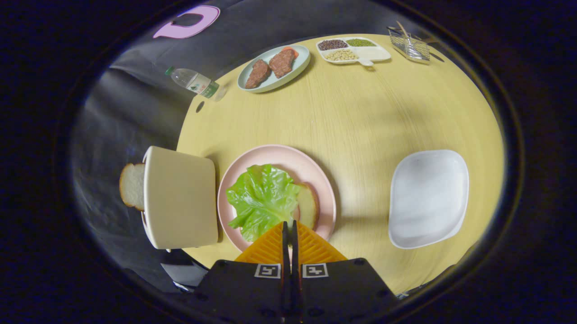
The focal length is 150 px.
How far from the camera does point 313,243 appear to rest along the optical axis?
0.331 ft

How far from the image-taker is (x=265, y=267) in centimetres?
6.4

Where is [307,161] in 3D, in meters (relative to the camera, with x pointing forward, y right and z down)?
(0.198, 0.020, -0.010)

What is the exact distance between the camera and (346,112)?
0.216m

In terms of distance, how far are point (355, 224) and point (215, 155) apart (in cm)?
34.8

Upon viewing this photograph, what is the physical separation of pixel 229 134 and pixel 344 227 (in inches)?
12.93

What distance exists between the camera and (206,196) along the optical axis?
27.1 centimetres

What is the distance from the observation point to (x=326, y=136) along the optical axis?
223 mm

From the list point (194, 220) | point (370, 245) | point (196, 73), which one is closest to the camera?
point (370, 245)

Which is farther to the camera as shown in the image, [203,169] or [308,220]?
[203,169]

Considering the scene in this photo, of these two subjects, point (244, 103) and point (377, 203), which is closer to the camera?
point (377, 203)

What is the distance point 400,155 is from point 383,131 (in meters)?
0.050

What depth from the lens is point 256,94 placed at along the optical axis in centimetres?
31.9

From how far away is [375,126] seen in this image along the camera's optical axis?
0.632 ft

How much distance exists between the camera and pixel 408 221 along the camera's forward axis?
0.466ft

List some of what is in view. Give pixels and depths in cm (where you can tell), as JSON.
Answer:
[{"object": "pink plate", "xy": [277, 155], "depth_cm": 22.9}, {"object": "bread", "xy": [308, 206]}]

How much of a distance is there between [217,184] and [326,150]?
0.254 m

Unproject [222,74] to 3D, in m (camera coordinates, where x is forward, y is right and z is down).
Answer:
(0.541, -0.360, -0.550)
